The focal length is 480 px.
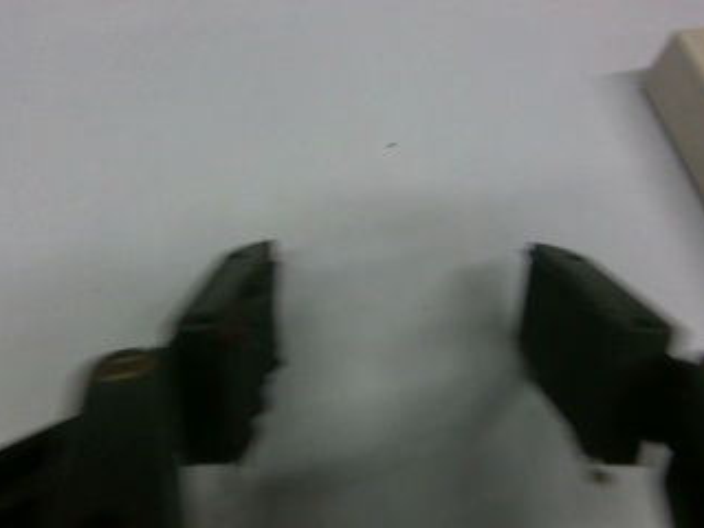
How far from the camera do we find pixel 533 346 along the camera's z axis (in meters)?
0.096

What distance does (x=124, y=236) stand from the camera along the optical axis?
0.142 m

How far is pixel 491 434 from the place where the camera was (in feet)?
0.404

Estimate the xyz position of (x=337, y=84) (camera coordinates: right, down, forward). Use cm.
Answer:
(-0.5, -6.3, 16.7)

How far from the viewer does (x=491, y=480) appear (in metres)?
0.119

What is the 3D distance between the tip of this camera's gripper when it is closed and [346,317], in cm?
2.5

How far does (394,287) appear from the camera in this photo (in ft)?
0.453

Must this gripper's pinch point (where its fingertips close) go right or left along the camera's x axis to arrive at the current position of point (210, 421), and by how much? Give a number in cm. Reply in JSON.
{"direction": "left", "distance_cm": 3.3}

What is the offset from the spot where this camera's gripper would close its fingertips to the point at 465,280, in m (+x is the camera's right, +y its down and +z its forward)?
(0.022, -0.003, 0.026)

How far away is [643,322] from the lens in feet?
0.235

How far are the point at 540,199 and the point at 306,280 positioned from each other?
0.078 metres

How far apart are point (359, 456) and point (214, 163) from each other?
98 millimetres

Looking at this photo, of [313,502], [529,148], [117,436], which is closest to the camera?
[117,436]

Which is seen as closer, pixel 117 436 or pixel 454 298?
pixel 117 436

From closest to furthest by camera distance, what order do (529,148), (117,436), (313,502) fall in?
1. (117,436)
2. (313,502)
3. (529,148)

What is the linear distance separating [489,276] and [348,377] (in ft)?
0.167

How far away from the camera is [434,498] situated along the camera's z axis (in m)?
0.117

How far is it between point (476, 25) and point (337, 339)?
0.435ft

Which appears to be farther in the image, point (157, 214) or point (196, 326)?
point (157, 214)

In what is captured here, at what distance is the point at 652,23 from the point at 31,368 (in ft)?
0.794

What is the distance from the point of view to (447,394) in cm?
12.7

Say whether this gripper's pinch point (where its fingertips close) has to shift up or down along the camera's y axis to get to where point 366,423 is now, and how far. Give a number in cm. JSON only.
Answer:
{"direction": "down", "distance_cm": 3.4}

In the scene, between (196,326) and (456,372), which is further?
(456,372)

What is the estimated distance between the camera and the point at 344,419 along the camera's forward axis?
123 mm

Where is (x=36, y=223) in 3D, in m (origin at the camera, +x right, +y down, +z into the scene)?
(-0.094, -0.012, 0.143)

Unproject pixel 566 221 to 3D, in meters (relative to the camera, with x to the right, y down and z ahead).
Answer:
(0.067, -0.013, 0.148)

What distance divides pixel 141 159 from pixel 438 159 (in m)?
0.096
